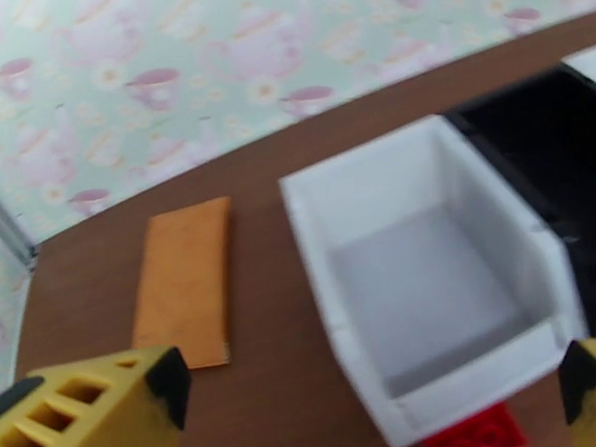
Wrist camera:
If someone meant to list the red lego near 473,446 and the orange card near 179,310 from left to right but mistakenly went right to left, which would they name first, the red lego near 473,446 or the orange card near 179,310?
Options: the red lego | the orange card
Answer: the red lego
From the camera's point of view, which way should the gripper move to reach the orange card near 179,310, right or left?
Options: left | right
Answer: left
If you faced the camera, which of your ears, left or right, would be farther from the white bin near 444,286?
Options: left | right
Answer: right
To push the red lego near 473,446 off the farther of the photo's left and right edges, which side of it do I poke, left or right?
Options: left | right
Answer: right
